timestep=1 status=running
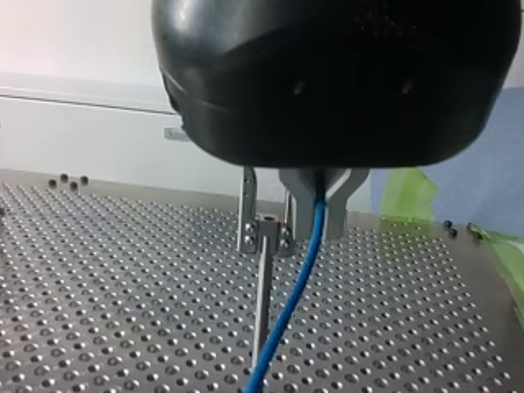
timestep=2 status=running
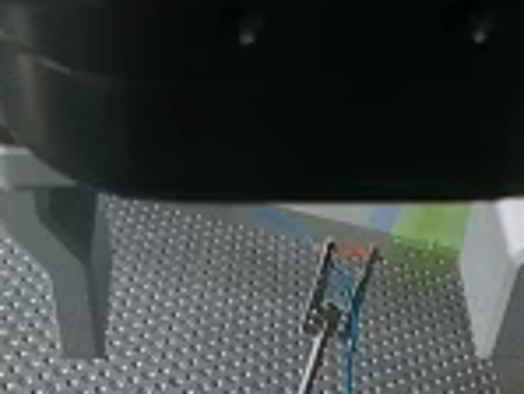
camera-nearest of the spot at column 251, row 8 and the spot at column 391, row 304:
the spot at column 251, row 8
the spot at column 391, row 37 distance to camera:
4 inches
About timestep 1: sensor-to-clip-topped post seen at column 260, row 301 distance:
11 inches
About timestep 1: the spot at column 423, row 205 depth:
27 inches
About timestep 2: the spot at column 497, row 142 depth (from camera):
5 inches
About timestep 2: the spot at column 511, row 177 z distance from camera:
5 inches
